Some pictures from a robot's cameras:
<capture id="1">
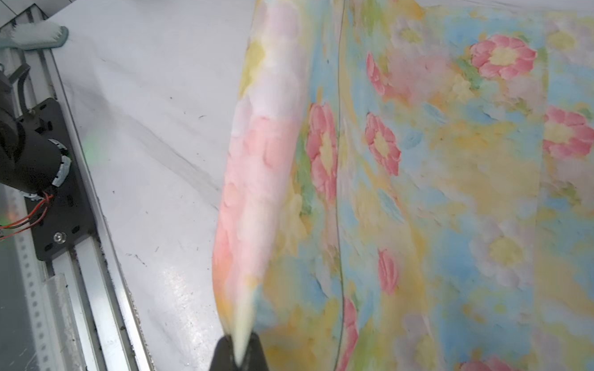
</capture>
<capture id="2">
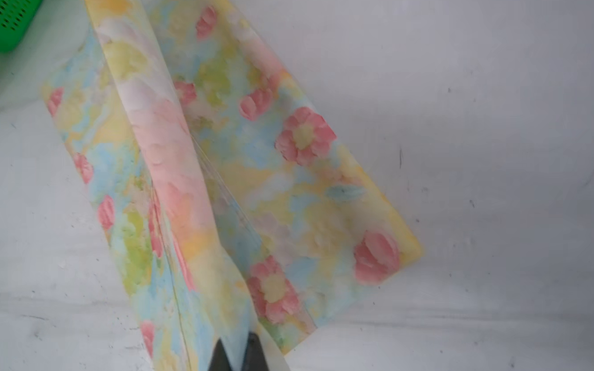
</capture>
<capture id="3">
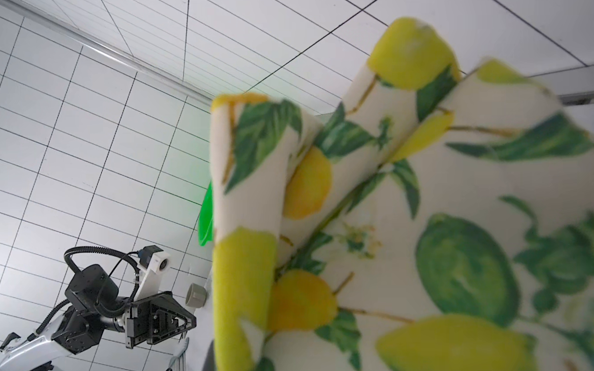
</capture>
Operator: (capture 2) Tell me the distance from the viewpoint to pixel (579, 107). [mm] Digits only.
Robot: 235
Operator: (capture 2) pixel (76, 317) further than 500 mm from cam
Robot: no
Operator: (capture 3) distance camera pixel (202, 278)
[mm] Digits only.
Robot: 1002
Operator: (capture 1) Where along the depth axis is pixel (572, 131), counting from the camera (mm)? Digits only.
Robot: 301
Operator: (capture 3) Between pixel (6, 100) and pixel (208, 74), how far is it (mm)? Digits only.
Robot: 614
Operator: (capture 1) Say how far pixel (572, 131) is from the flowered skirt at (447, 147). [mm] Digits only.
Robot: 94
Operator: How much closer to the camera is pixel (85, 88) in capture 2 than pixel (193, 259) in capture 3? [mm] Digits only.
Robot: 667
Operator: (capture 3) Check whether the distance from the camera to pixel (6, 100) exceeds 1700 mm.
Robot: no
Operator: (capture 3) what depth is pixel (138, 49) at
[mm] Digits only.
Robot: 700
